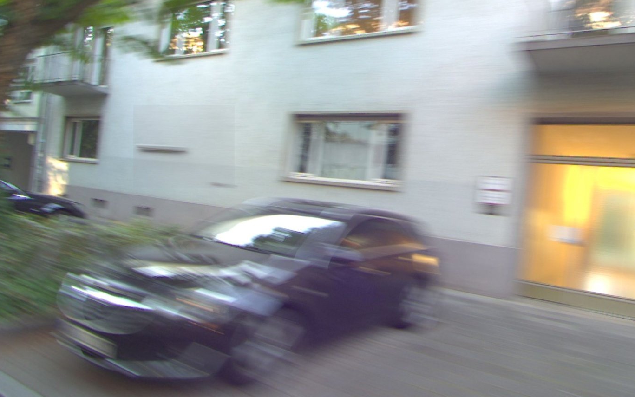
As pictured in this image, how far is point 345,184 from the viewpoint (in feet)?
32.1

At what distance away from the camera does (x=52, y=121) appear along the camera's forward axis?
17933 millimetres

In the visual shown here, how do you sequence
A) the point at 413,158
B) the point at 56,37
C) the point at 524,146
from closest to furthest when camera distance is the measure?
the point at 56,37, the point at 524,146, the point at 413,158

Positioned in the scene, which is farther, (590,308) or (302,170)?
(302,170)

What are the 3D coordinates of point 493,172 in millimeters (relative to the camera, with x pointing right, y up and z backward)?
(3165, 446, -7946)

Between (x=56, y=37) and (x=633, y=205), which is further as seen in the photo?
(x=633, y=205)

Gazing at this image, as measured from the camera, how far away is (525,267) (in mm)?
7757

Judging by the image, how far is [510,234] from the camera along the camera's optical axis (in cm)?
767

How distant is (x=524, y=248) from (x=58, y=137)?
16368 mm

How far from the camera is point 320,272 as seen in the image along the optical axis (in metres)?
4.14

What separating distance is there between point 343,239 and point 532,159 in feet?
13.1

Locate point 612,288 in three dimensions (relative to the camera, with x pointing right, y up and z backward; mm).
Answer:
(4788, -1396, -6923)

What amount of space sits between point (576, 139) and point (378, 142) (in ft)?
16.0

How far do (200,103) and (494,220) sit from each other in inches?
338

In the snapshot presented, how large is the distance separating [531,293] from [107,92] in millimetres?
14090

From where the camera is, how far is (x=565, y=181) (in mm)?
7484

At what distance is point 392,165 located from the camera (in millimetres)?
15359

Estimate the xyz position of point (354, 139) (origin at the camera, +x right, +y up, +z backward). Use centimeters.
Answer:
(88, 130, -1054)

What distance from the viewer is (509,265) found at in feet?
24.8

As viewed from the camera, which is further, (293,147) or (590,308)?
(293,147)

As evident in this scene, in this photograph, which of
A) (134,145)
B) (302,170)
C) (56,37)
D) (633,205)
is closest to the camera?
(56,37)

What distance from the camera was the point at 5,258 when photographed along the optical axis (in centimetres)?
492

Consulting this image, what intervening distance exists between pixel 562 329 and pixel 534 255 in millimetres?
3901
